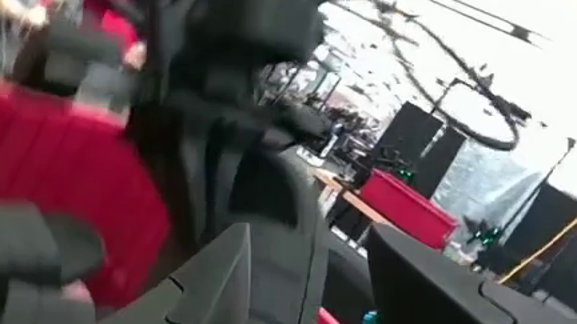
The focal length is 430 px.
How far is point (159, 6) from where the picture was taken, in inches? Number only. 9.3
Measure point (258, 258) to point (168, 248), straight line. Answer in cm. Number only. 6.0
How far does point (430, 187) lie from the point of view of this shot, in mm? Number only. 3601
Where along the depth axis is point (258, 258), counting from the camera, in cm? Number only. 20.6
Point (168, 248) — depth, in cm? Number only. 23.5
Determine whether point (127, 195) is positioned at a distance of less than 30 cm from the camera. No.
